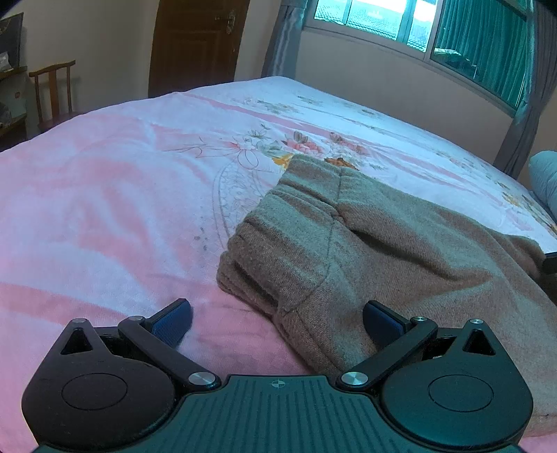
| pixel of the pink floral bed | (104, 195) |
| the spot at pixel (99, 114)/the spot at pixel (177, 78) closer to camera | the spot at pixel (99, 114) |
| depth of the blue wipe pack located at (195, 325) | not in frame |
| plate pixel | not found |
